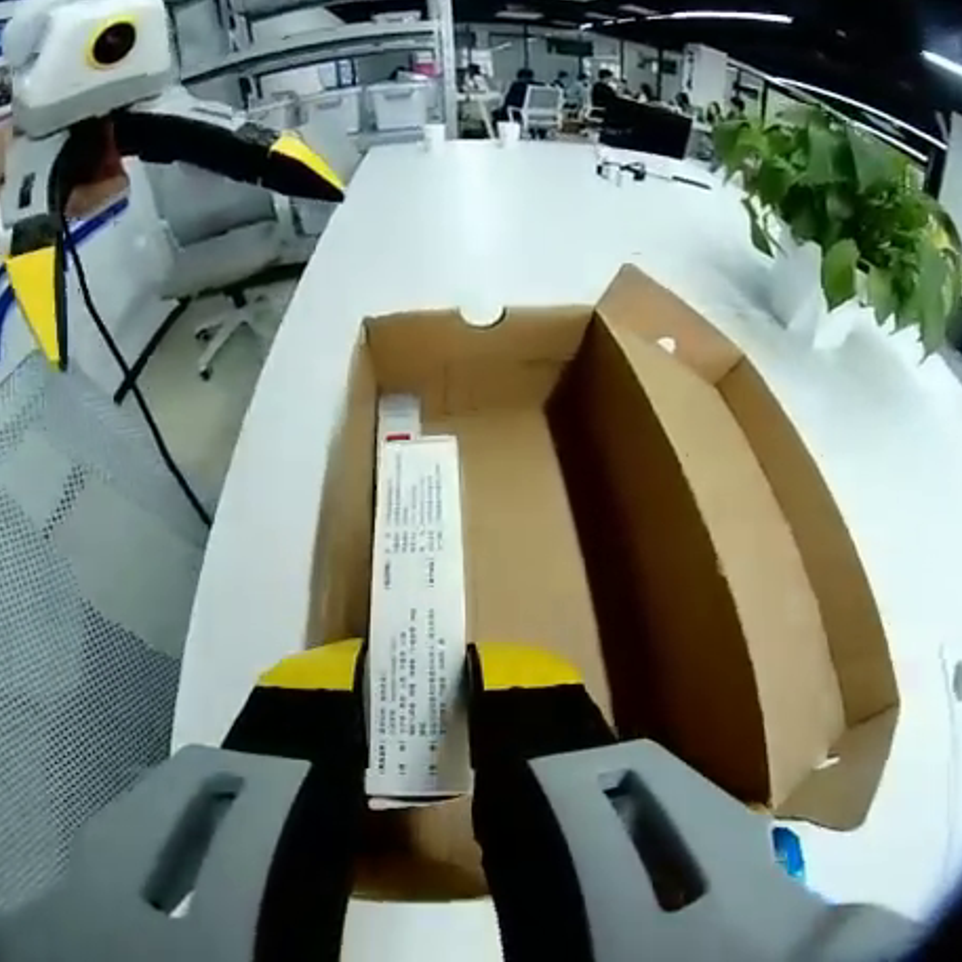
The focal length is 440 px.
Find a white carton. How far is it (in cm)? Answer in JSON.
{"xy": [417, 605], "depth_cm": 11.9}
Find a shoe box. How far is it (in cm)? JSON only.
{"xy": [691, 520], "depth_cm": 16.3}
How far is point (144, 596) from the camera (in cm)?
22.3
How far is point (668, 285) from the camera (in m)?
0.464
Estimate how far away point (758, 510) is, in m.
0.206
